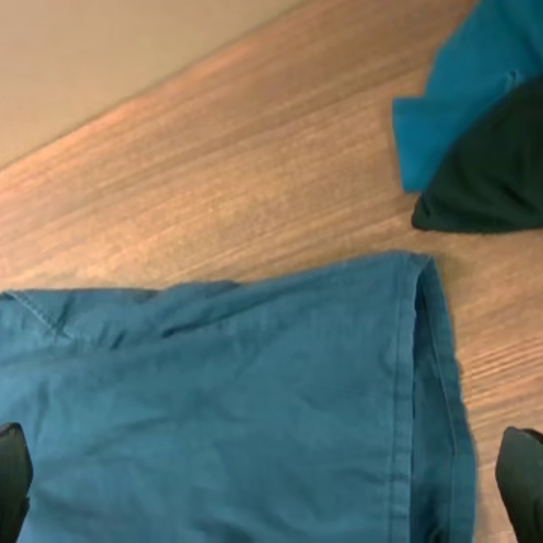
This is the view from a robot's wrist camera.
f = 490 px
forward gap from the fingertips along the gripper's axis to the royal blue garment seen at (237, 412) (mm): 180
the royal blue garment seen at (237, 412) L-R distance from jaws (mm; use signs: + is right): -25
